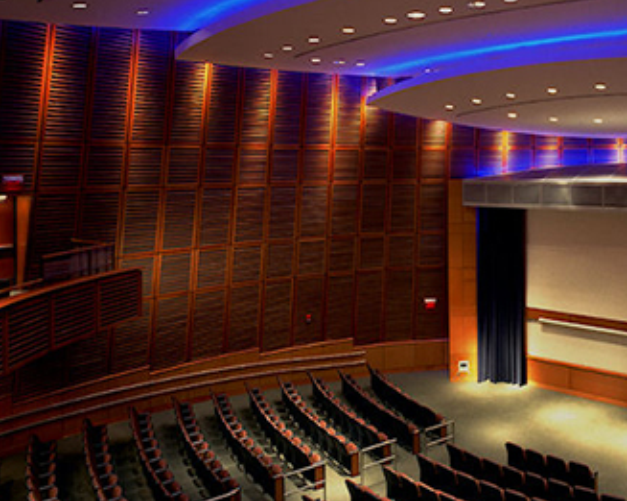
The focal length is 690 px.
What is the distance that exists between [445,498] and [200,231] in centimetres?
771

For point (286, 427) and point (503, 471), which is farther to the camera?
point (286, 427)

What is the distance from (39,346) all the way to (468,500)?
689cm

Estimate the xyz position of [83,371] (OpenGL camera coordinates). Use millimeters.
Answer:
(-4181, -2244, -13559)

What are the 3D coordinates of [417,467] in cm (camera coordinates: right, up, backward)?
(183, -374, -1174)

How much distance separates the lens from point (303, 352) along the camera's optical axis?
16.0m

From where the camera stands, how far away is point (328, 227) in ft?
52.6

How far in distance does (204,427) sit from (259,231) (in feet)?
13.9

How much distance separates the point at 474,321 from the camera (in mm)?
16305

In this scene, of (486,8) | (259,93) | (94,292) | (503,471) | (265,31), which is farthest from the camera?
(259,93)

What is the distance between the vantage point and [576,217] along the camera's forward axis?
14.8 meters

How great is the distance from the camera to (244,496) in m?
10.7

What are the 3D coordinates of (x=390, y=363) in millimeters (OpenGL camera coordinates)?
(1953, -2780, -16814)

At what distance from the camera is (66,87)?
12468 millimetres

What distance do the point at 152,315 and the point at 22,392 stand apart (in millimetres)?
2622

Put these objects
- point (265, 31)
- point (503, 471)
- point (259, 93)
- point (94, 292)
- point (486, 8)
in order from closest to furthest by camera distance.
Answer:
point (486, 8) < point (265, 31) < point (503, 471) < point (94, 292) < point (259, 93)

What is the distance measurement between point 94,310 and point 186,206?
2.95 metres

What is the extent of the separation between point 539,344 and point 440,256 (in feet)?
10.6

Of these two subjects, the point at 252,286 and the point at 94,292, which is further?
the point at 252,286

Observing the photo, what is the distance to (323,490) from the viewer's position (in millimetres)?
10494

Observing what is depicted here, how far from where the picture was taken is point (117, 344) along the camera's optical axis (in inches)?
547

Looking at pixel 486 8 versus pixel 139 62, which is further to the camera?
pixel 139 62

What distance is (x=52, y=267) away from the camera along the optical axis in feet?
38.2
